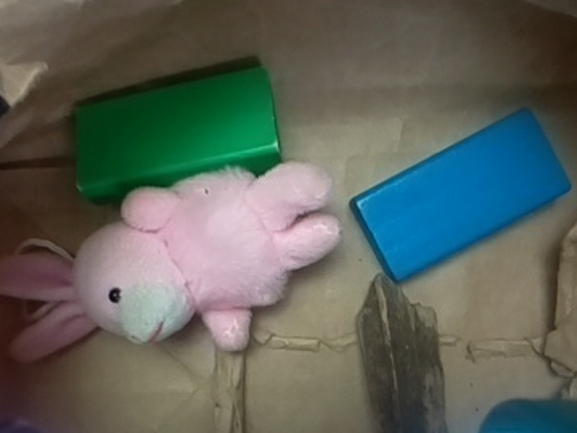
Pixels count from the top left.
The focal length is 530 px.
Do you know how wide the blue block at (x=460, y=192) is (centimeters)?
2.9 cm.
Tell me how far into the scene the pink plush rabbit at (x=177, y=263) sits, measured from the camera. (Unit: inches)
5.8 in.
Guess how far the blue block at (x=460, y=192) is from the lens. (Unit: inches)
6.3 in.
